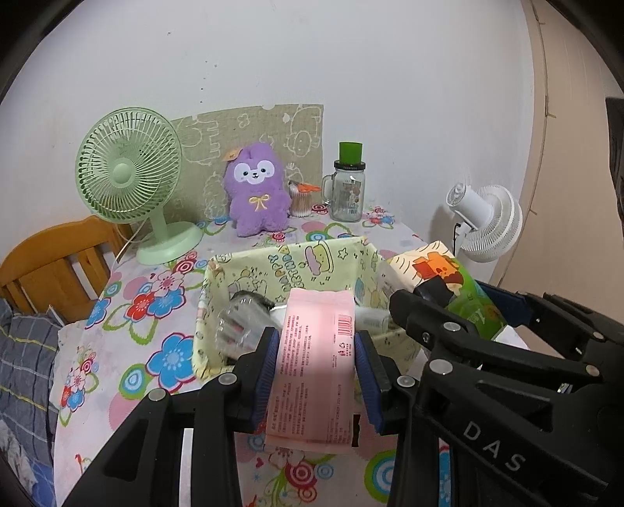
Q1. What's the straight distance from the purple plush toy located at 257,191 over to the yellow cartoon fabric basket located at 312,257 in centimetres?
A1. 27.1 centimetres.

Q2. What's the range from the camera to the purple plush toy located at 257,191 in centimetres?
A2. 48.0 centimetres.

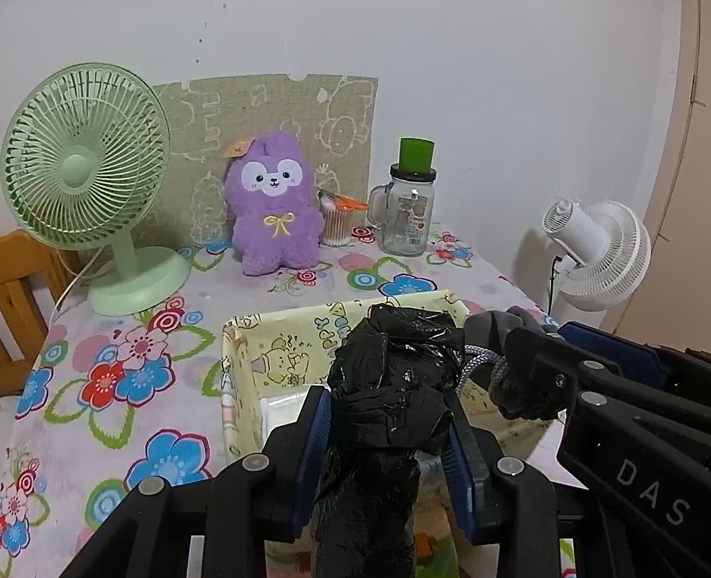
Q3. What's the straight distance from the yellow cartoon-print fabric bin located at 284,346 over to the crumpled black plastic bag located at 388,397 in centimetres?
A3. 18.3 centimetres.

Q4. What's the range from the camera to the crumpled black plastic bag located at 388,397 in centimetres?
A4. 10.7 centimetres.

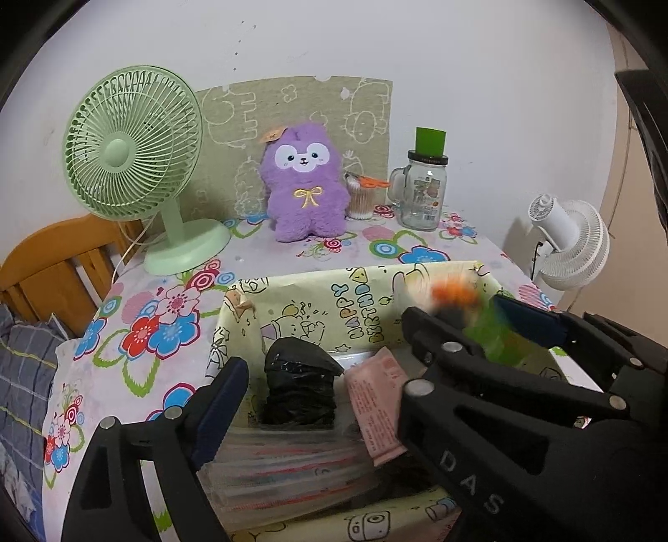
Q5. What's the straight distance from the spot at pixel 498,221 over to the spot at pixel 395,219 in centimetres?
A5. 40.7 centimetres.

Q6. What's the range from the camera to the flowered tablecloth located at 167,300 in centimetres?
A6. 30.0 centimetres.

